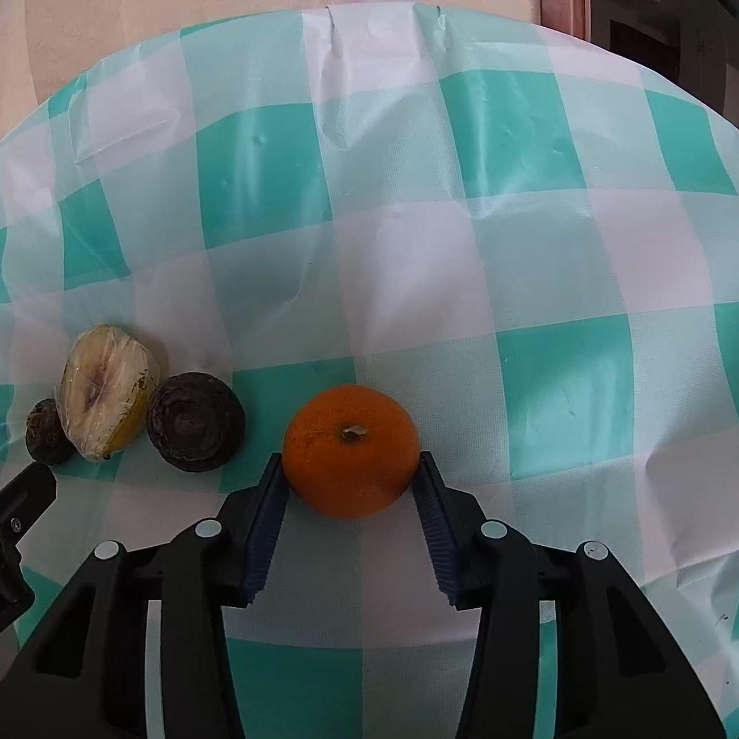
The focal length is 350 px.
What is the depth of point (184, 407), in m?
0.123
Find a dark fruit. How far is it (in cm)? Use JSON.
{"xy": [195, 422], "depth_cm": 12.3}
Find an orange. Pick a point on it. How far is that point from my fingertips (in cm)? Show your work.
Where the fingertips would meet: pixel (354, 473), depth ≈ 12.9 cm
Orange: pixel (349, 447), depth ≈ 9.8 cm
Ahead = object depth - fingertip depth = 9.8 - 12.9 = -3.1 cm
Right of the fingertips ≈ -0.2 cm
Down from the fingertips ≈ -1.6 cm
Straight-line distance = √(ahead² + right² + down²) = √((-3.1)² + (-0.2)² + (-1.6)²) = 3.5 cm
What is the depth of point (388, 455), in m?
0.099
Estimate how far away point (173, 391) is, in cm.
12.3
